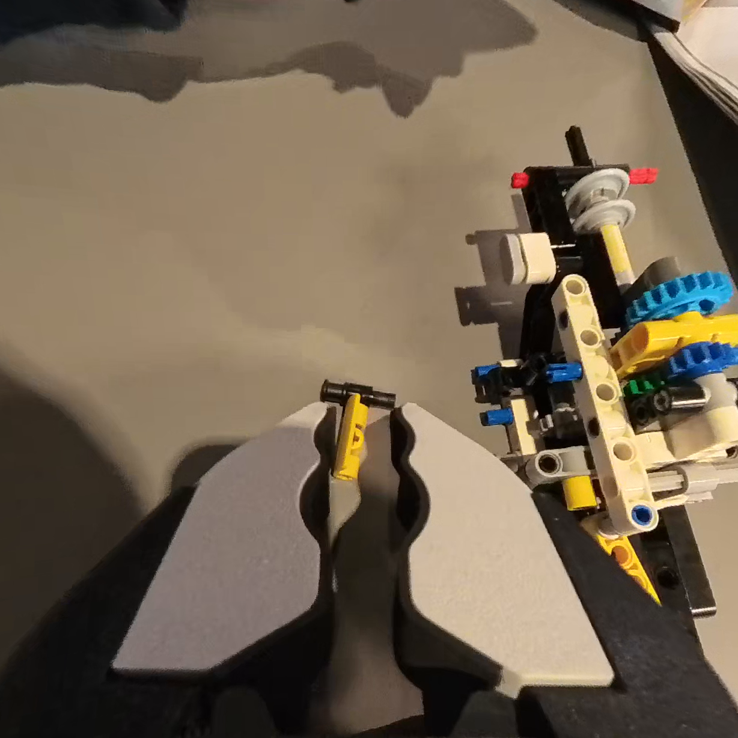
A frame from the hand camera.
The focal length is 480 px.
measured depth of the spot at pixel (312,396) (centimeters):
16.3
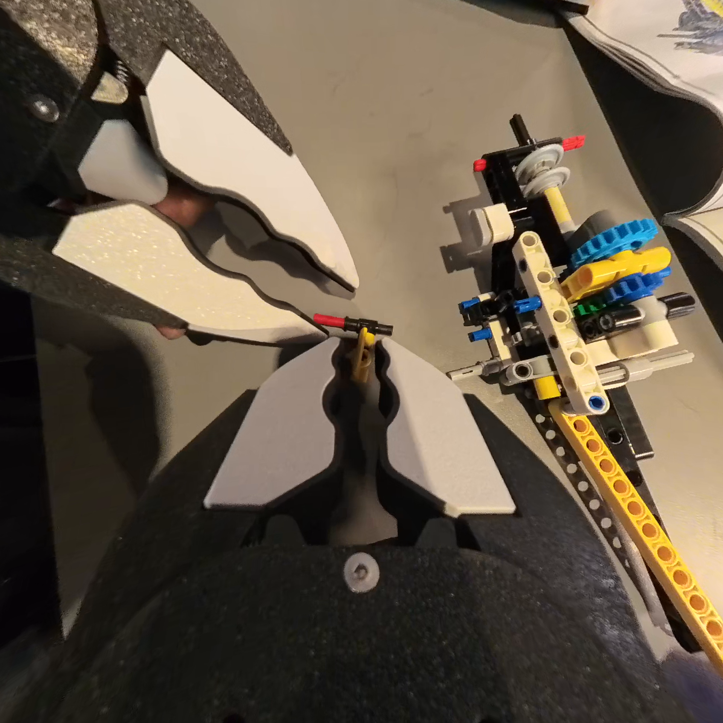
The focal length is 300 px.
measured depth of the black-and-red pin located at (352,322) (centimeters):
14.9
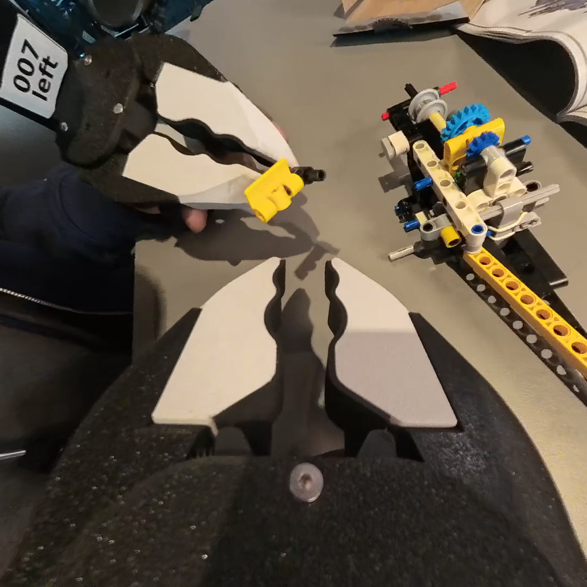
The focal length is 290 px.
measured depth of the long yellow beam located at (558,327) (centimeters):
11.4
